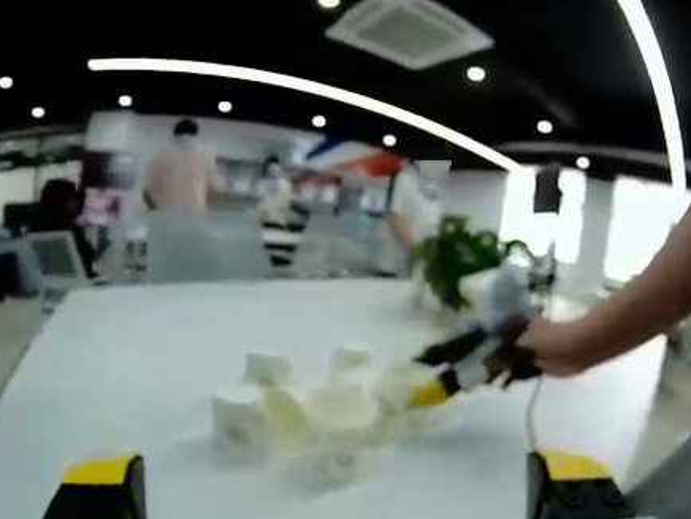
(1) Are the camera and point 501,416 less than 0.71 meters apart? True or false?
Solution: True.
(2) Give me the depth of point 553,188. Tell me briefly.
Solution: Roughly 1.98 meters.
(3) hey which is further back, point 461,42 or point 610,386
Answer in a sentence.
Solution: That's point 461,42.
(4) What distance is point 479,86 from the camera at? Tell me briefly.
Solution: About 3.51 meters from the camera.
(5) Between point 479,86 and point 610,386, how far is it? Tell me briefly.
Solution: Roughly 3.93 meters in a straight line.
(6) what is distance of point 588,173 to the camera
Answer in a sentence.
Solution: I'd estimate 4.47 meters.
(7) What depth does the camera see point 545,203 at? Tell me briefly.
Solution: Somewhere near 2.08 meters.
